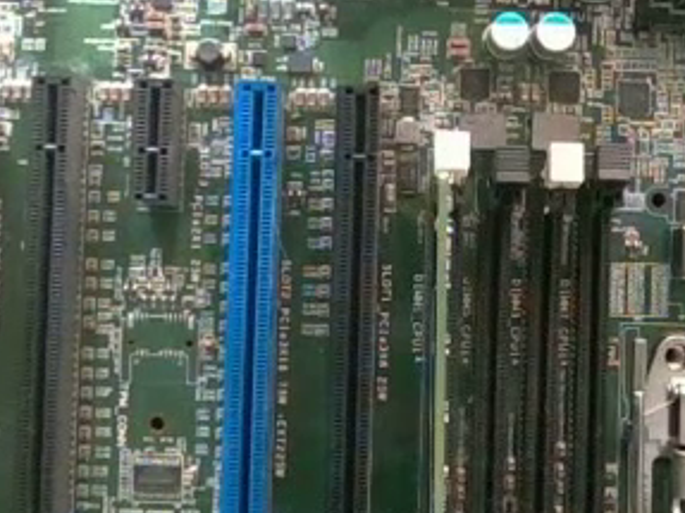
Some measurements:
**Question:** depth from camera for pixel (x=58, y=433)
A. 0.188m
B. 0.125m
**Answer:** A.

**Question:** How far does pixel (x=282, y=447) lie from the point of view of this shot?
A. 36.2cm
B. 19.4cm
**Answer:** B.

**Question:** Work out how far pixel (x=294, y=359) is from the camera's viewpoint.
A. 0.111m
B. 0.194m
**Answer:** B.

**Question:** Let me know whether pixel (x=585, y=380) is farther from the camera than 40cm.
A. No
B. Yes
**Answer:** A.

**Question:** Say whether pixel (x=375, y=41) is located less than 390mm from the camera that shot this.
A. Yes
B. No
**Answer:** A.

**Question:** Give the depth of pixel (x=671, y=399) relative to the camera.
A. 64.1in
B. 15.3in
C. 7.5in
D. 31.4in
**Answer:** C.

